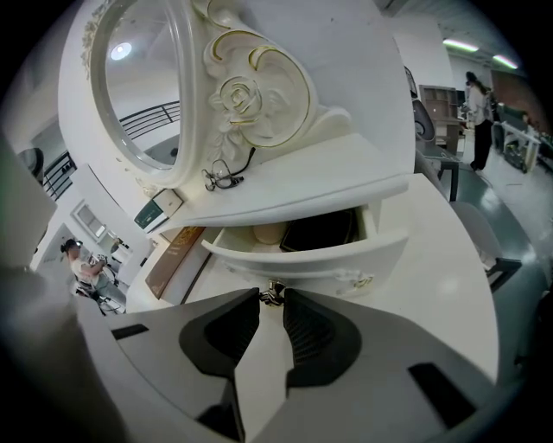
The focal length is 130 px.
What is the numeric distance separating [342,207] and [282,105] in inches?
6.17

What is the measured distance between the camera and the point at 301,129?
14.8 centimetres

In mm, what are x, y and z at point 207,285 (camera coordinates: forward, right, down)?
(204, -119, 108)

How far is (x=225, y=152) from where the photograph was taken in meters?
0.21

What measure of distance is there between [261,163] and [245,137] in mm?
49

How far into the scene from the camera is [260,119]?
150 mm

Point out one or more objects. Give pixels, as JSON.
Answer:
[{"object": "small metal knob", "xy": [272, 292]}, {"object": "small drawer", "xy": [320, 260]}]

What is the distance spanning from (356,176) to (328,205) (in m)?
0.03

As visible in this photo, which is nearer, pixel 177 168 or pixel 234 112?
pixel 234 112

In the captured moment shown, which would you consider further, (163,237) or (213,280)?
(163,237)

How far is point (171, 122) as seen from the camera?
0.700ft

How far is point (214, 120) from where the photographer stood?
0.17 m

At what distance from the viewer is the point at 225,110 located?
0.15 metres

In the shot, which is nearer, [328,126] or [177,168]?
[328,126]

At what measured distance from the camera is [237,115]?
0.14 meters

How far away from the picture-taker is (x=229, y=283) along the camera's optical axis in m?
0.19

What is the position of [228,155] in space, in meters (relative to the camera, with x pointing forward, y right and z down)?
(0.211, -0.083, -0.124)

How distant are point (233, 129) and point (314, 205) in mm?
187
